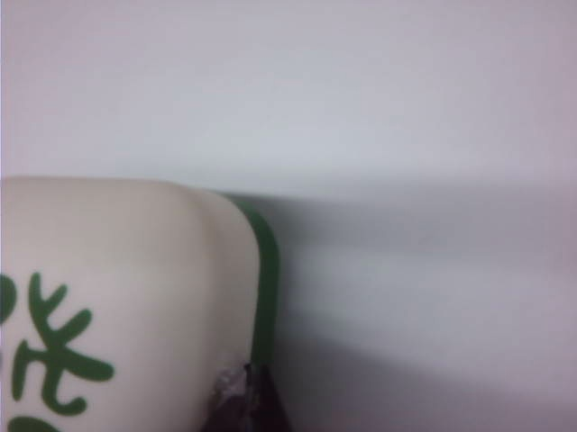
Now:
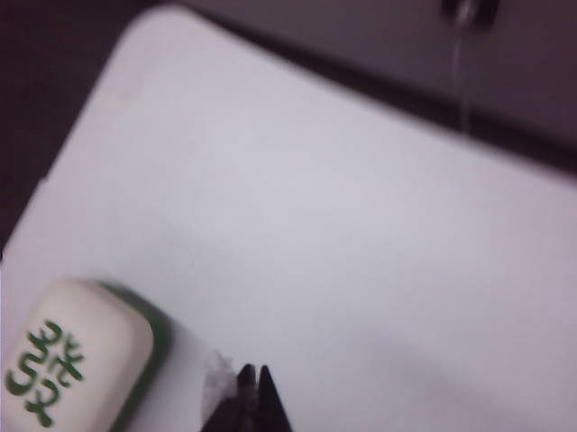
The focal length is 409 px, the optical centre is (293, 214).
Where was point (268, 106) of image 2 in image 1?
out of view
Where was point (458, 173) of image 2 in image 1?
out of view
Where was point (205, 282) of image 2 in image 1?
out of view
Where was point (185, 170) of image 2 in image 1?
out of view
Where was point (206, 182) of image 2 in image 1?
out of view
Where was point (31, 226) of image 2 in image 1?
out of view
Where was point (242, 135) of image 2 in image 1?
out of view
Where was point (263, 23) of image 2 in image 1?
out of view
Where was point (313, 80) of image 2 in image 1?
out of view
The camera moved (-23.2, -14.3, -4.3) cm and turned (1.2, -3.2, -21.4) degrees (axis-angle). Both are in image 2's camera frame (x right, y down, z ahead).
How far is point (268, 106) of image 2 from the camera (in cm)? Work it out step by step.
In image 1: out of view, so can't triangulate
Depth: about 33.0 cm
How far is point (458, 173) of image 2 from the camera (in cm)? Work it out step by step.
In image 1: out of view, so can't triangulate
Depth: about 27.8 cm
